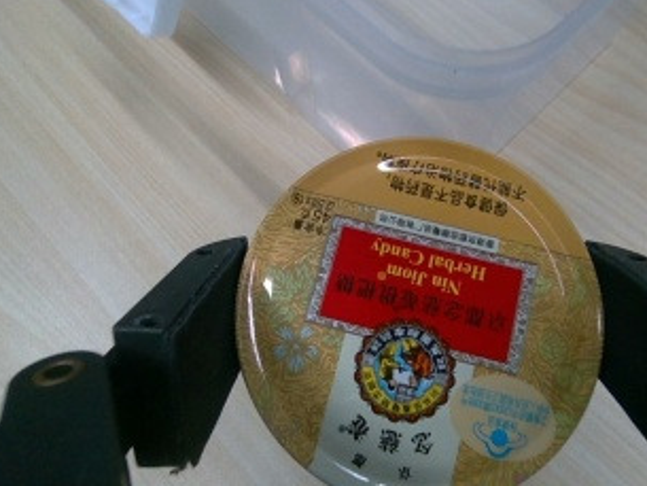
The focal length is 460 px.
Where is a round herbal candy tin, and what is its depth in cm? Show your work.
Position in the image: (418, 327)
Opposite edges: (238, 310), (599, 310)
Span in pixels = 599 - 238 = 361 px
Actual span ≈ 5.9 cm
Distance = focal length × actual span / span in pixels = 460 × 5.9 / 361 = 7.5 cm
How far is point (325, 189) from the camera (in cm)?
7.9
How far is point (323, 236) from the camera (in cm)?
7.8
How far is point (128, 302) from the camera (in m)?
0.201
